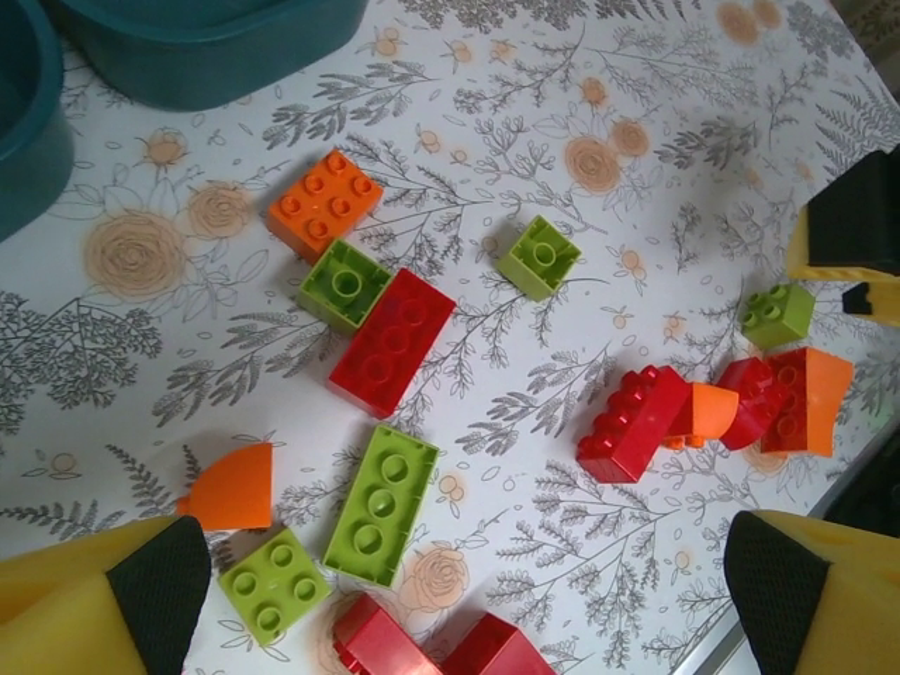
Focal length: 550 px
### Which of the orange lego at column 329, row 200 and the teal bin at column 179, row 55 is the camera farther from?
orange lego

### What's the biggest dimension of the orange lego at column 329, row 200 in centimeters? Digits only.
5.1

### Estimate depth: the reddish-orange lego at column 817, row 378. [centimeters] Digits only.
32.3

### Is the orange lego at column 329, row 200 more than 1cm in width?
yes

